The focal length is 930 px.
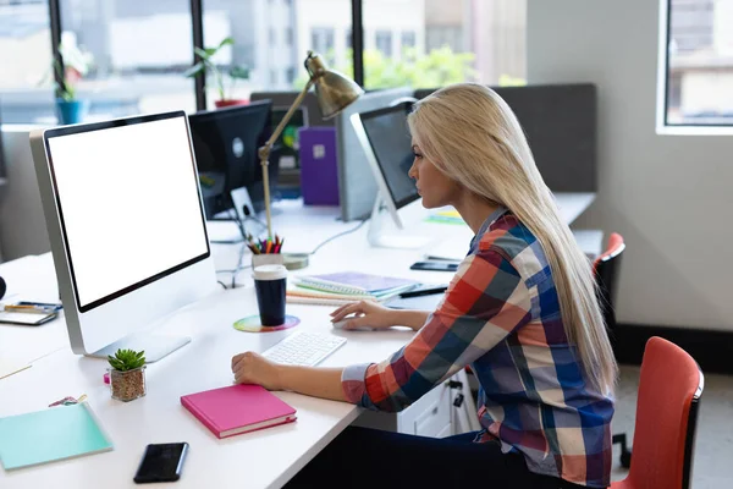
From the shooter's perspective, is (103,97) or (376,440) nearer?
(376,440)

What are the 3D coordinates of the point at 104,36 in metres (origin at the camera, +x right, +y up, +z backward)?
(-1.47, 1.17, -5.21)

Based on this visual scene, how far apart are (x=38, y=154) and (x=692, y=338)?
2.97 meters

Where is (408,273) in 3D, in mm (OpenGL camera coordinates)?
(114, -78, -2527)

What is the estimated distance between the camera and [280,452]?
1414mm

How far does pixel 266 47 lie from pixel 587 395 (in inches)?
143

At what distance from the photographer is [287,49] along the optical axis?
4.82 m

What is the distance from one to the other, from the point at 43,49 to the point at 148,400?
4.09 meters

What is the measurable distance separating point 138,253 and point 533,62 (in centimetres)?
253

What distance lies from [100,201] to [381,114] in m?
1.27

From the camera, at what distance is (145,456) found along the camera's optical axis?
1380 mm

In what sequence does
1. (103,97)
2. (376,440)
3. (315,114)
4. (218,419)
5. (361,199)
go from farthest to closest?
(103,97) > (315,114) > (361,199) > (376,440) > (218,419)

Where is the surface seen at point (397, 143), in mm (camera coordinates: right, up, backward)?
(97, 313, -2887)

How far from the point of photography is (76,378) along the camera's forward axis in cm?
175

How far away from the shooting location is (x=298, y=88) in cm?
452

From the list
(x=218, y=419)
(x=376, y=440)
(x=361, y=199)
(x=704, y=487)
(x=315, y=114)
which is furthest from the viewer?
(x=315, y=114)

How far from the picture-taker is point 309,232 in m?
3.13

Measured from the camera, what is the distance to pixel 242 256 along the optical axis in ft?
9.09

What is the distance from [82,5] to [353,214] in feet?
9.01

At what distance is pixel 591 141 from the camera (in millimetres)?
3803

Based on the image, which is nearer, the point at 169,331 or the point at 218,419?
the point at 218,419

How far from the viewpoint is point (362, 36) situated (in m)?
4.40

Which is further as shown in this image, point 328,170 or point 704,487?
point 328,170
